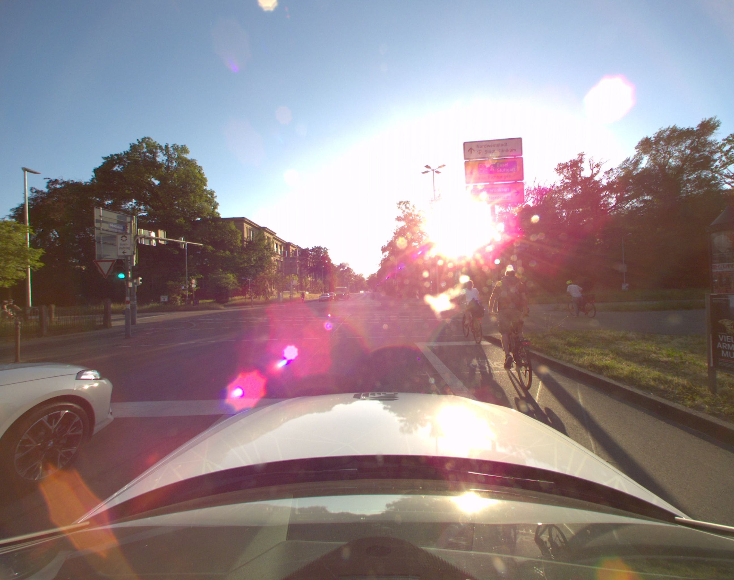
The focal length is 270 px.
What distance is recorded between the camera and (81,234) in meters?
39.6

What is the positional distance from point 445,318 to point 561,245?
32.7 meters

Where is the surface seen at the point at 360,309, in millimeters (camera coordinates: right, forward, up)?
(-955, 22020, -1660)

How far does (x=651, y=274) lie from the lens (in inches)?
1531

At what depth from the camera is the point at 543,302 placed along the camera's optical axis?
2253cm

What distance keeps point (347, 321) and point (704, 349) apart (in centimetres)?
1179

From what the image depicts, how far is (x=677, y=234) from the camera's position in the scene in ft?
113

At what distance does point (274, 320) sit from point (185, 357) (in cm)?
932

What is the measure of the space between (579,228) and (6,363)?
1887 inches

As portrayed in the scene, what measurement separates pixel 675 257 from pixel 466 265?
30737 mm

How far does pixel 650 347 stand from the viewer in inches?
219

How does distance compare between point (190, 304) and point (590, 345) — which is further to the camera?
point (190, 304)

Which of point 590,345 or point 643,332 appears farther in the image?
point 643,332

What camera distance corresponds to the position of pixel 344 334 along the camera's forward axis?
954cm

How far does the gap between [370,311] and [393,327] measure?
878 centimetres

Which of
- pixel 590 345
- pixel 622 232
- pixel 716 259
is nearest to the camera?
pixel 590 345

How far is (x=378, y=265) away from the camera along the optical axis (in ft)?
176

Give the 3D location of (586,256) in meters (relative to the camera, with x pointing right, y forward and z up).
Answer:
(27.65, 35.52, 4.02)

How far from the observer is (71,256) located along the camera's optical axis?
41929 mm

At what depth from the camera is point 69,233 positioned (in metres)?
36.5

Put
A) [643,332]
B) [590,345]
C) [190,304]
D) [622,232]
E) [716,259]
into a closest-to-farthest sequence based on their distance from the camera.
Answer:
[590,345] < [643,332] < [716,259] < [190,304] < [622,232]

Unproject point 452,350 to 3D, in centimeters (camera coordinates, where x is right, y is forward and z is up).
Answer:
(194, 666, -149)
